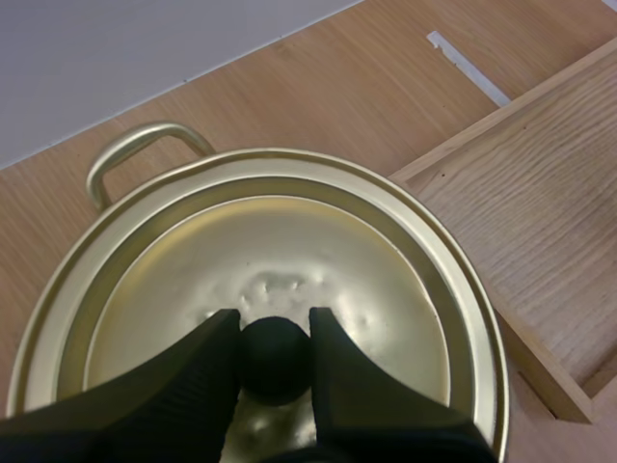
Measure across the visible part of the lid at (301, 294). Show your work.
True size ≈ 16.5 cm
Opposite edges: (55, 273), (492, 312)
Apparent size = √((492 − 55)² + (312 − 273)²) = 439 px
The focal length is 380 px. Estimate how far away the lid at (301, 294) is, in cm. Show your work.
Depth = focal length × true size / apparent size = 380 × 16.5 / 439 = 14.3 cm
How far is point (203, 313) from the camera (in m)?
0.14
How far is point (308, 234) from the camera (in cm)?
15.3
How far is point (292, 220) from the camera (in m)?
0.15
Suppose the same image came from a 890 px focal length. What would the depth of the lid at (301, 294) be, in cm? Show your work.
Depth = focal length × true size / apparent size = 890 × 16.5 / 439 = 33.5 cm
